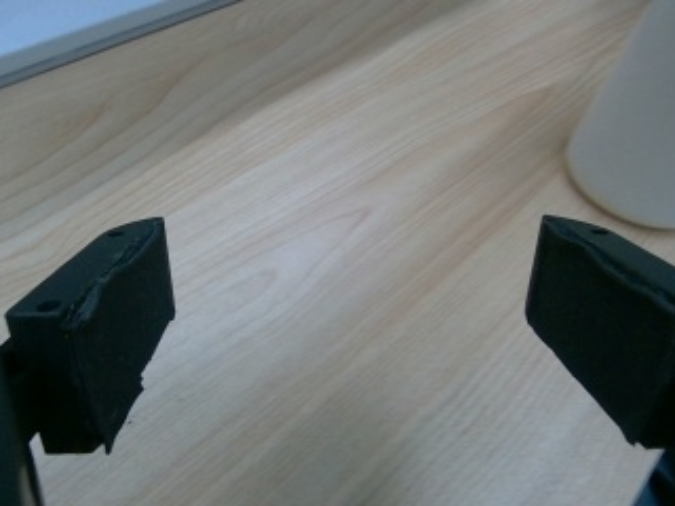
Q1. Give the depth of point column 435, row 178 relative to the camera. I need it in cm. Reply in plain English.
A1. Measured from the camera, point column 435, row 178 is 20.5 cm away.

Q2. Give the depth of point column 431, row 399 relative to the camera. I need it in cm. Reply in plain English.
A2. Measured from the camera, point column 431, row 399 is 14.5 cm away.

Q3. Give the depth of point column 357, row 131 relative to the camera. I need it in cm. Reply in plain English.
A3. Measured from the camera, point column 357, row 131 is 22.0 cm away.

Q4. Give the depth of point column 591, row 157 relative to the camera. I need it in cm. Reply in plain English.
A4. Measured from the camera, point column 591, row 157 is 19.6 cm away.

Q5. Give the depth of point column 36, row 370 relative to the camera. I need it in cm. Reply in plain English.
A5. Measured from the camera, point column 36, row 370 is 6.5 cm away.

